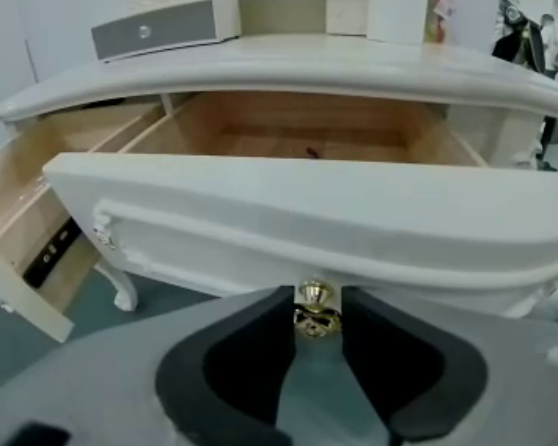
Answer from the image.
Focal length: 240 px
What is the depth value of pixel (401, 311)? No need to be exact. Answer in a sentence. The camera sees pixel (401, 311) at a depth of 3 in.
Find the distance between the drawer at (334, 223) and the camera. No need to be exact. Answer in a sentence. Seen from the camera, the drawer at (334, 223) lies at a depth of 4 in.
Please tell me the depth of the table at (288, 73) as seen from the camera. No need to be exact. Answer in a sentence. The z-distance from the camera to the table at (288, 73) is 7 in.
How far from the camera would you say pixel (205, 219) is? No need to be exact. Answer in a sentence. In this image, the depth of pixel (205, 219) is roughly 5 in.
